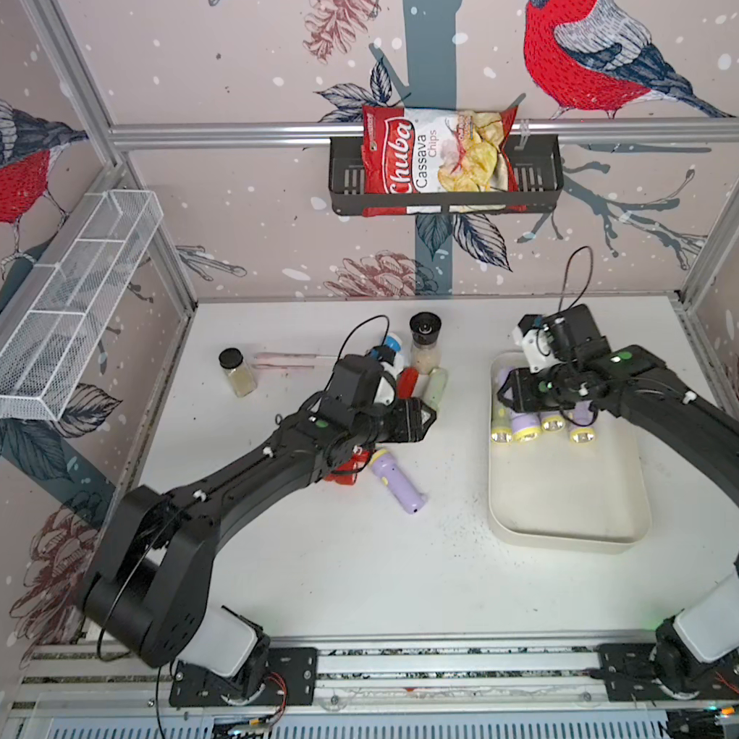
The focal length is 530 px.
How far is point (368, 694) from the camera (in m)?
0.735
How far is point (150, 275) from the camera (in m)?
1.154
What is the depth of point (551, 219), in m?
1.134
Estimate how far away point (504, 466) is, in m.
0.955
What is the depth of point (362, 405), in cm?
69.8
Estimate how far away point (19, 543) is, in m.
0.772
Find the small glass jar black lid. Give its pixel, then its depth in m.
(242, 378), 1.025 m
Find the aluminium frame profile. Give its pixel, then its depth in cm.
(118, 127), 94.1 cm
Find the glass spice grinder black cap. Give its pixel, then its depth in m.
(425, 326), 1.024 m
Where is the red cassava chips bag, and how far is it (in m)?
(405, 150), 0.886 m
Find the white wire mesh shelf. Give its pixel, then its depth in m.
(32, 372), 0.712 m
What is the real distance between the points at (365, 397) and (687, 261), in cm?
90.6
